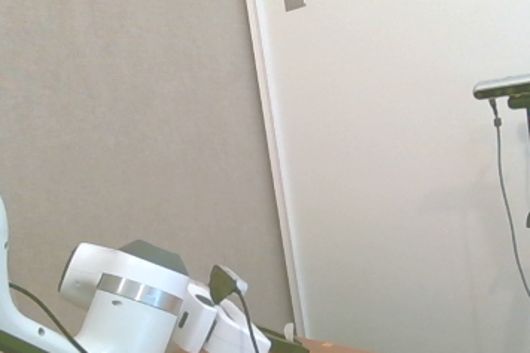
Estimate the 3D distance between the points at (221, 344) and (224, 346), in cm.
0.4
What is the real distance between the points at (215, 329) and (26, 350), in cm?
22.9
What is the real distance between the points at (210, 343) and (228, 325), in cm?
3.2
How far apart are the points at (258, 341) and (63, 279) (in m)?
0.245
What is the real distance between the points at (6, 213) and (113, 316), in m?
0.162
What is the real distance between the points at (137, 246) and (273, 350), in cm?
26.4
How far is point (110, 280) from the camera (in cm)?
65.2
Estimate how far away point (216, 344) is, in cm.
73.4
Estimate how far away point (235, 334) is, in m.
0.736
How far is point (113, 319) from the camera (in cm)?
63.8
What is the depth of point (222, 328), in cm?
73.4
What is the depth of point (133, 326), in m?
0.640
